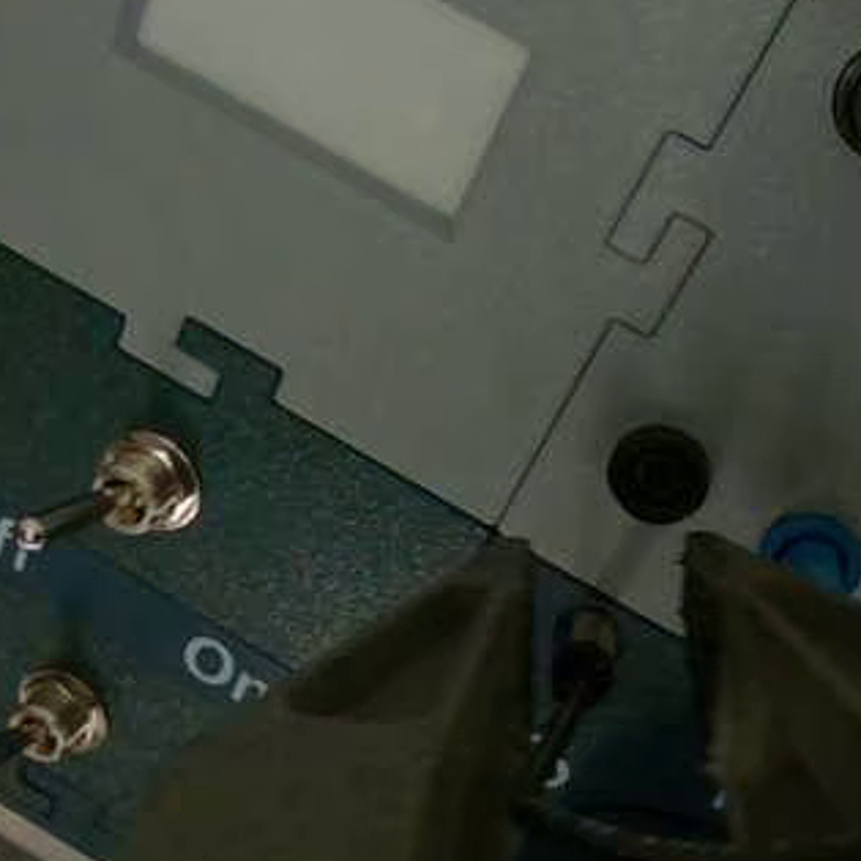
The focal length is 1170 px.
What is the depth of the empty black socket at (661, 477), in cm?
15.3
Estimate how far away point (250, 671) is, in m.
0.189
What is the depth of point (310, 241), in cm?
15.8
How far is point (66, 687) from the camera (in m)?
0.199
